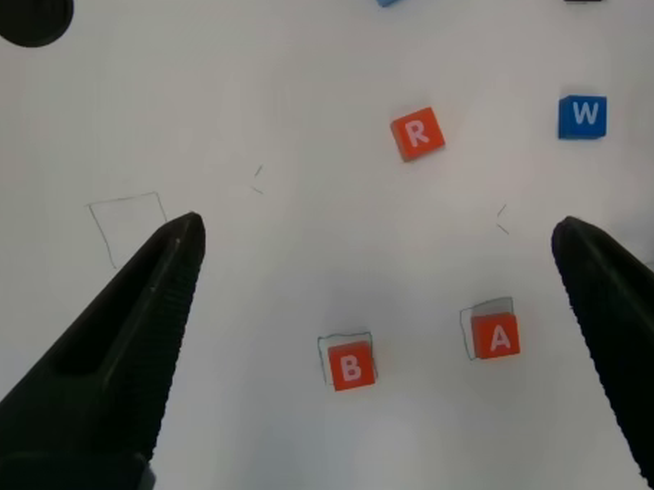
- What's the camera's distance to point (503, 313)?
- around 34.4 cm
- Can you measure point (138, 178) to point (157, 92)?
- around 6.3 cm
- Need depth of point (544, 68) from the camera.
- around 34.9 cm
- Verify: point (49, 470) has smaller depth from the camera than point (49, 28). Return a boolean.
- true
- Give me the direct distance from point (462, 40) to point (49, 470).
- around 36.5 cm
